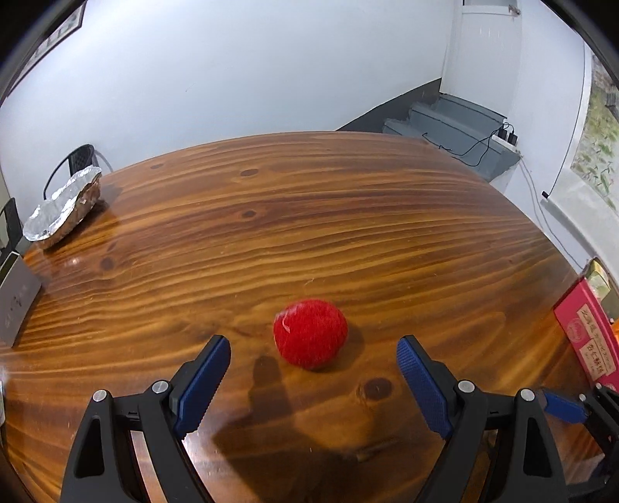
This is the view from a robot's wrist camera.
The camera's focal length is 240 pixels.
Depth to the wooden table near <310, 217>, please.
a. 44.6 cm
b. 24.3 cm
b. 24.3 cm
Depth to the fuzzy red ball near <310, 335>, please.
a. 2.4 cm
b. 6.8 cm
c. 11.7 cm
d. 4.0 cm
c. 11.7 cm
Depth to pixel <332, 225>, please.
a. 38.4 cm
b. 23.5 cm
b. 23.5 cm
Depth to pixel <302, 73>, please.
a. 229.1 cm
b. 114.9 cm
b. 114.9 cm
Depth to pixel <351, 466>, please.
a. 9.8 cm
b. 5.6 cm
a. 9.8 cm
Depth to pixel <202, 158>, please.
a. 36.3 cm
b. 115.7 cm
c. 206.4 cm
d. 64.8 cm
a. 36.3 cm
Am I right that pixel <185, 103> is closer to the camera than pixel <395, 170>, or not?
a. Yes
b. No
b. No
